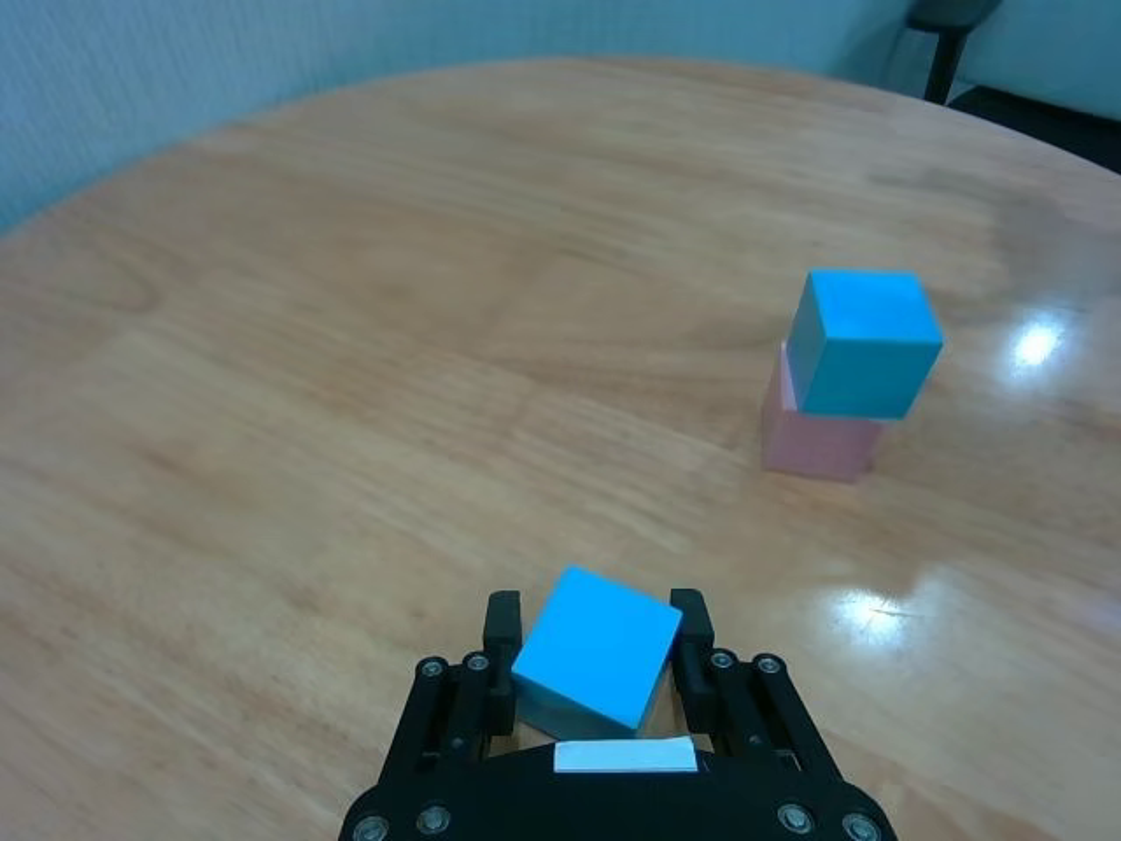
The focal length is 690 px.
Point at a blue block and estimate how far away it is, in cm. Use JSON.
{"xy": [589, 664], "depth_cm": 15.1}
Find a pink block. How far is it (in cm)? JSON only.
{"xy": [811, 445], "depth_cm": 21.0}
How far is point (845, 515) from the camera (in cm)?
21.2
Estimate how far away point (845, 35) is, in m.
0.971
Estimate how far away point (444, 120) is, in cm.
39.0
